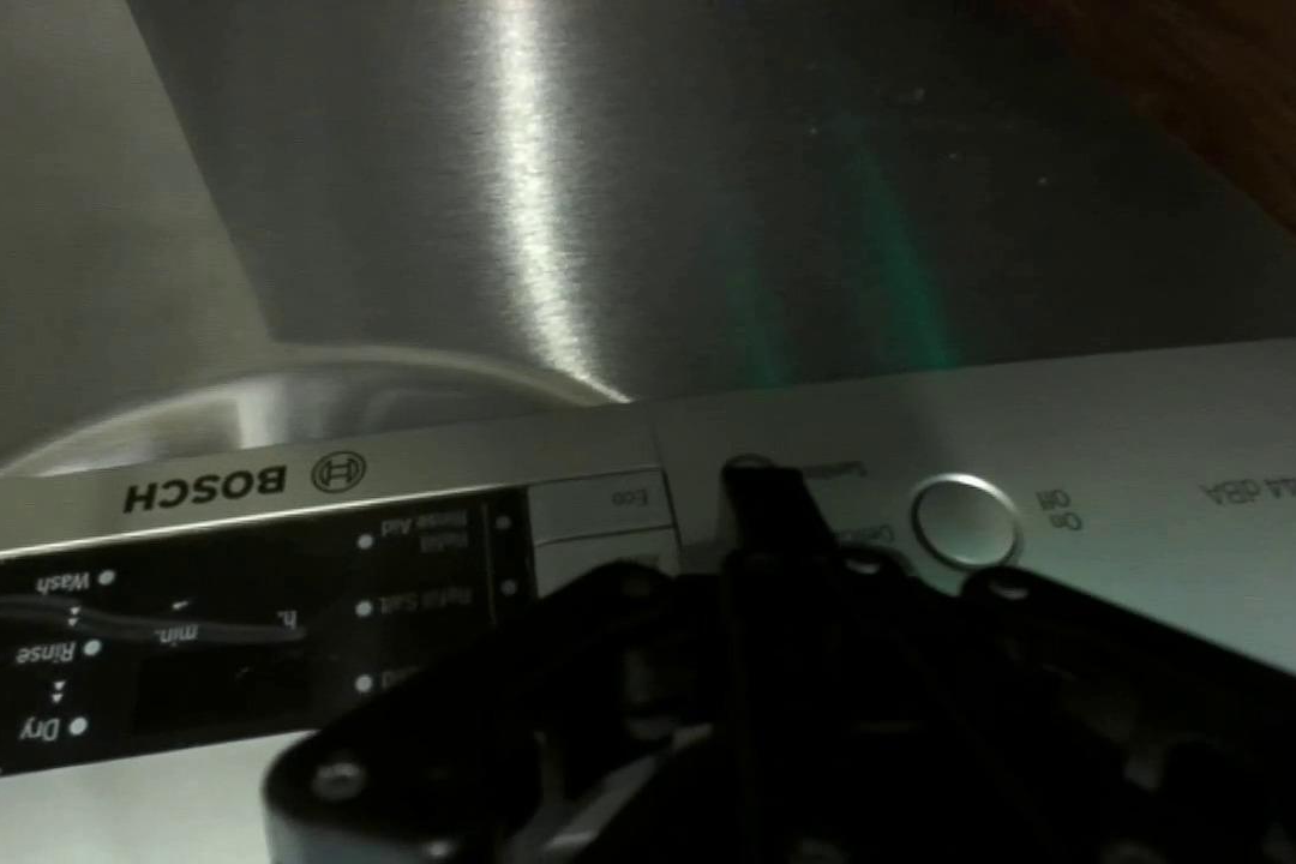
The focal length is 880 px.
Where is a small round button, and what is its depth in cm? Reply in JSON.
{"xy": [961, 514], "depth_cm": 18.3}
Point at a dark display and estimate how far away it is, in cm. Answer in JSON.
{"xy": [184, 640], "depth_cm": 17.0}
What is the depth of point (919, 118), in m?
0.319
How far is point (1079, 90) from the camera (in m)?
0.329
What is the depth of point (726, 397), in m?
0.202
